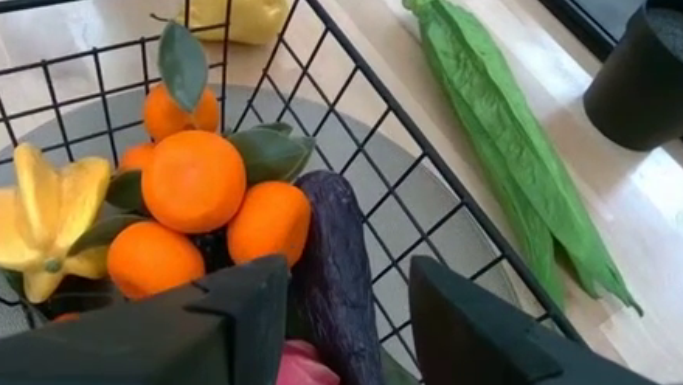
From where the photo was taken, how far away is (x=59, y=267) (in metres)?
0.205

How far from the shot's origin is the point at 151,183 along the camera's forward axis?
0.619ft

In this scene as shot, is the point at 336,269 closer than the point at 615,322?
Yes

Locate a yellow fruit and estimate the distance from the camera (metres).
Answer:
[31, 224], 0.204 metres

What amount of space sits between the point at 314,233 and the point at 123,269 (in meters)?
0.085

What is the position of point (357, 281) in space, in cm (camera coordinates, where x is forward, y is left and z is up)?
(23.4, -0.7, -4.1)

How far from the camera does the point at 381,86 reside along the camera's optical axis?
24.3 centimetres

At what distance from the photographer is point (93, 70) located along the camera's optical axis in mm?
360

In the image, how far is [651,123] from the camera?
458mm

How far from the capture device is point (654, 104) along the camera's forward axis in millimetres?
443

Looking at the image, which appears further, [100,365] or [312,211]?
[312,211]

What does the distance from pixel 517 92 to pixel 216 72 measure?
0.779 feet

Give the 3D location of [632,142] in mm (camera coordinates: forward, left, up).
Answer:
(481, -267, 46)

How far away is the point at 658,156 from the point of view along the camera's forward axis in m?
0.500

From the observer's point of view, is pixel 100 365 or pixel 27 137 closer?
pixel 100 365

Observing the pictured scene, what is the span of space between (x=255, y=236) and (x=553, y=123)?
1.236 feet

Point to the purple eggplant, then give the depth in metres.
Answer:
[326, 247], 0.229 metres

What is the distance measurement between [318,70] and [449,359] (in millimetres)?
371

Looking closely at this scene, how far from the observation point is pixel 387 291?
13.03 inches
